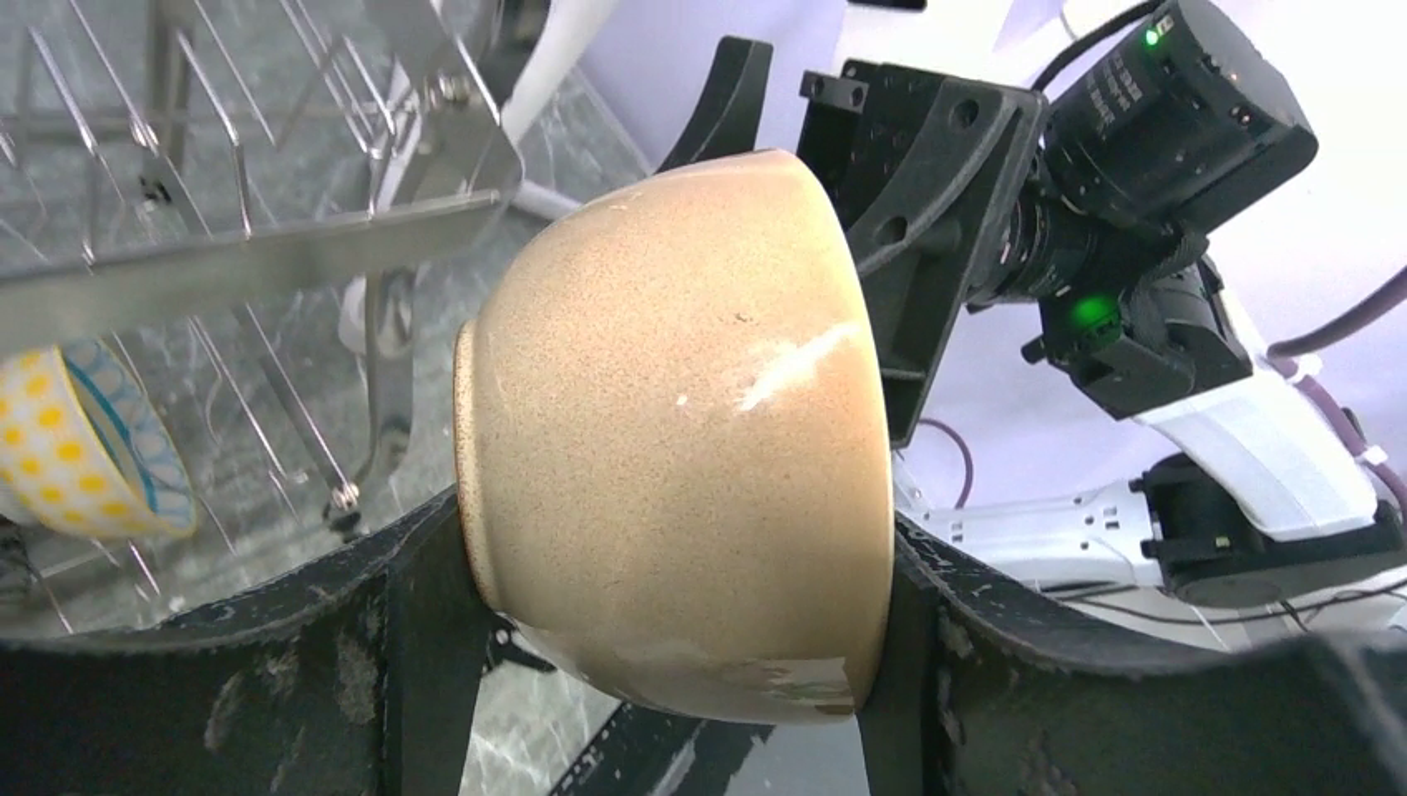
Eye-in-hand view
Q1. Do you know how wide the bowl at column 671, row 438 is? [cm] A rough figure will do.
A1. 6 cm

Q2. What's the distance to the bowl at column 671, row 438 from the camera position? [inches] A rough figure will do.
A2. 4 in

